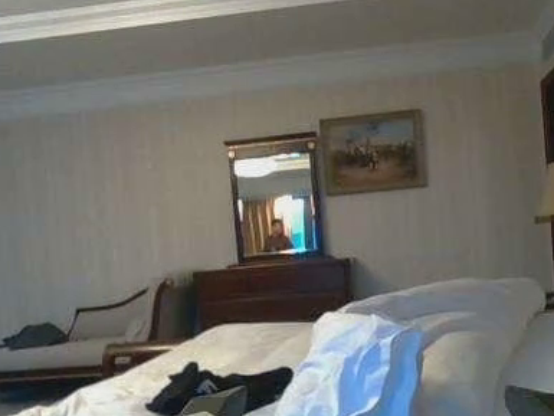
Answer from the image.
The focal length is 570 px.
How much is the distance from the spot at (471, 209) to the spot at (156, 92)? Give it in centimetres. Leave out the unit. 265.7
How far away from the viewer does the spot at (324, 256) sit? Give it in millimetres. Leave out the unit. 4390
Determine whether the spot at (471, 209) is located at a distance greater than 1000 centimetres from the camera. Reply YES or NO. NO
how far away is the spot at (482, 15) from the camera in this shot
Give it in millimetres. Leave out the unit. 3915
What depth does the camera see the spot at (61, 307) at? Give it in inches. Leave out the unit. 189.1
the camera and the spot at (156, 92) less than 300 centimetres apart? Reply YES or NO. NO
